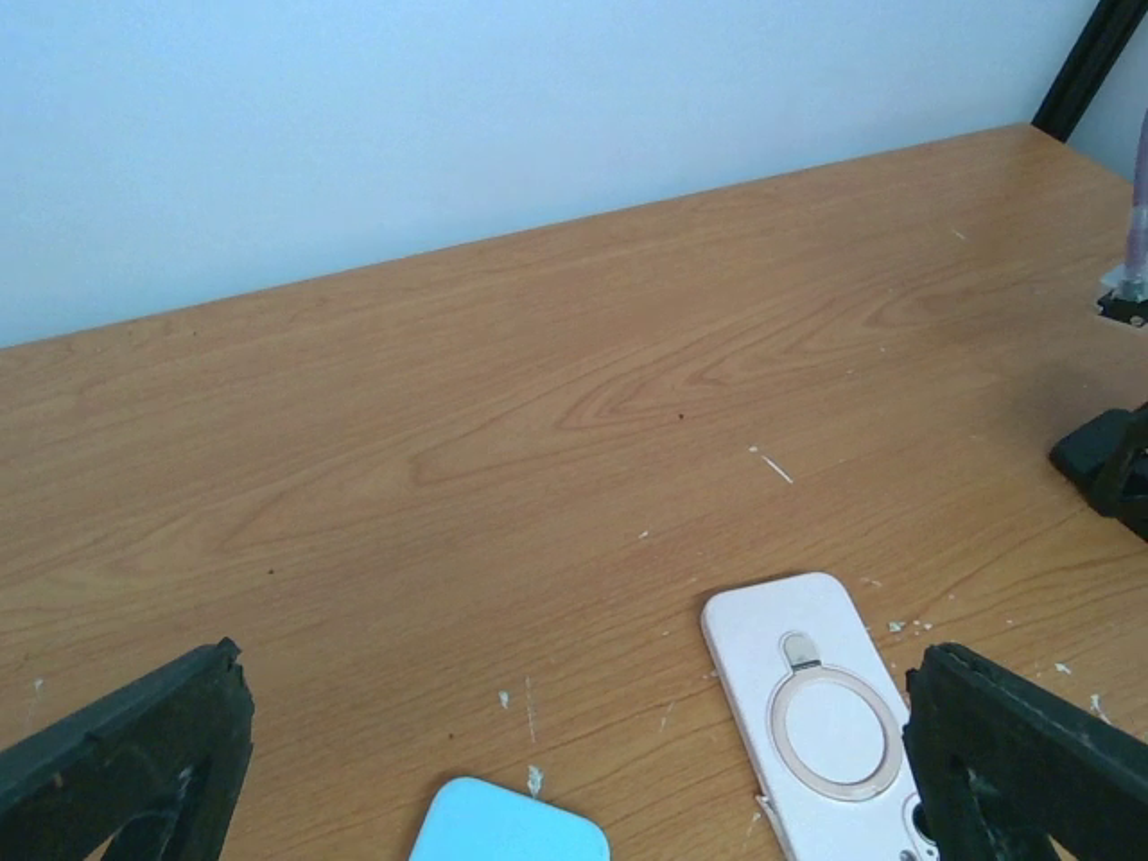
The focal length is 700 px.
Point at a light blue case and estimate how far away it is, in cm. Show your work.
Location: (476, 820)
Endpoints: (426, 818), (583, 818)
Size in pixels = 583 − 426 = 157 px
Actual size ≈ 6.3 cm
Distance = focal length × actual size / size in pixels = 700 × 6.3 / 157 = 28.1 cm
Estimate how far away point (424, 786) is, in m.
0.30
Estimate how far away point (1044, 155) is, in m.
0.66
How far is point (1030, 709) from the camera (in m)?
0.07
